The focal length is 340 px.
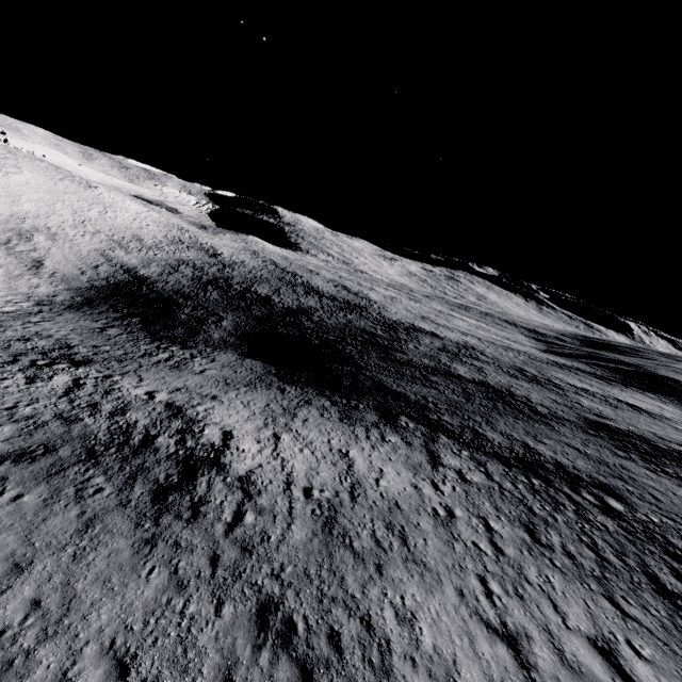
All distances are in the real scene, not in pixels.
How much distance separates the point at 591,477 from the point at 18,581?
28.3 meters

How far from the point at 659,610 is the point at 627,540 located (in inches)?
172

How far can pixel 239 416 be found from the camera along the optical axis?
22.3 meters

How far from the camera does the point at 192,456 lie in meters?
16.0

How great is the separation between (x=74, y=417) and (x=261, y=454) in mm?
9926

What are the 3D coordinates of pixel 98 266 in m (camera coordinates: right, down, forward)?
(-44.66, -13.64, 62.81)

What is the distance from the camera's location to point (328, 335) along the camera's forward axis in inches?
2101

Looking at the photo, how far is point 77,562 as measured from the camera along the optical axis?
935cm

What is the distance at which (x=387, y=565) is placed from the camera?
1168 cm

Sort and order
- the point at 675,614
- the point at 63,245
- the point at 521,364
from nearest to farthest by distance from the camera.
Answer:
the point at 675,614, the point at 521,364, the point at 63,245

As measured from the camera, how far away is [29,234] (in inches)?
2411

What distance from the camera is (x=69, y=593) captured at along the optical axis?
8477 mm

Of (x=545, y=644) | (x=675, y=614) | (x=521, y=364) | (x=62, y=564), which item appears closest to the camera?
(x=62, y=564)

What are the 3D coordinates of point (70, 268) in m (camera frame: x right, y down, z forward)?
(-46.84, -12.66, 59.12)

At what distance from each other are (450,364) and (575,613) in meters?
37.3

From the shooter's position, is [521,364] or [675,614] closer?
[675,614]

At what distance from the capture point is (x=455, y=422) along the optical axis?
27.9m

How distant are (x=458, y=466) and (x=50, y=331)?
4099 centimetres

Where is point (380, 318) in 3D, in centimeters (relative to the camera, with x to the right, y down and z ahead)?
(883, -506, 7531)

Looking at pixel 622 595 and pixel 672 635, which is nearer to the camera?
pixel 672 635

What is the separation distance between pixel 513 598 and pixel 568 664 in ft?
6.68

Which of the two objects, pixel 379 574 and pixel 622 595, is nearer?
pixel 379 574

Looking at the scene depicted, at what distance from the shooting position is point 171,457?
15.6 metres
